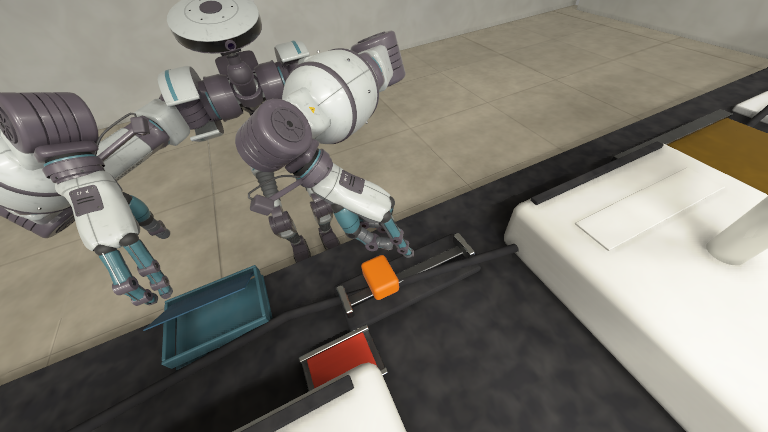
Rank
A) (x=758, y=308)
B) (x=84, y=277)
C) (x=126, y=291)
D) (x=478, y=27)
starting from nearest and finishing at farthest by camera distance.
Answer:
(x=126, y=291), (x=758, y=308), (x=84, y=277), (x=478, y=27)

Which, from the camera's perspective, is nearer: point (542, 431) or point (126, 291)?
point (126, 291)

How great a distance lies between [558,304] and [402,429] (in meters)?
0.48

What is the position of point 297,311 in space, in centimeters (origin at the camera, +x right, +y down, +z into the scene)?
(-20.3, 22.4, 68.2)

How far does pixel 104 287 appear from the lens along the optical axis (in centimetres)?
182.8

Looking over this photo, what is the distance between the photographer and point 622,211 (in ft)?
2.16

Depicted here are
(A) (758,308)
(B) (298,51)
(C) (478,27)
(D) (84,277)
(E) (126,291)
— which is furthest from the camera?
(C) (478,27)

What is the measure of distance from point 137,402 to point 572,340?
0.91 meters

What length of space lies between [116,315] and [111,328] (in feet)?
0.26

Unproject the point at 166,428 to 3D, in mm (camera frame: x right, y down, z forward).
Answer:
(-435, 425, 582)

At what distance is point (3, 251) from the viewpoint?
6.878 feet

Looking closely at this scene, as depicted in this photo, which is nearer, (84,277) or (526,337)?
(526,337)

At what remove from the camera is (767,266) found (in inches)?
21.74

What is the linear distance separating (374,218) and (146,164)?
3.15 m

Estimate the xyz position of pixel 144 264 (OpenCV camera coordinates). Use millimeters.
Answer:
(-368, 75, 447)

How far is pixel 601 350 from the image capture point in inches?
24.27

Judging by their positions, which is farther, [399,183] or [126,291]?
[399,183]

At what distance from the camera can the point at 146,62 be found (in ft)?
9.84

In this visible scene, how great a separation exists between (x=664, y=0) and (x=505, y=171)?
3821 millimetres

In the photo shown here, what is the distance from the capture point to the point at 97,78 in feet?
9.58

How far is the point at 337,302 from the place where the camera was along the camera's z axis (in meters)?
0.69

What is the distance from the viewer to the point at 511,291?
718 mm

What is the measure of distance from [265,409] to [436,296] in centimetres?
43.9
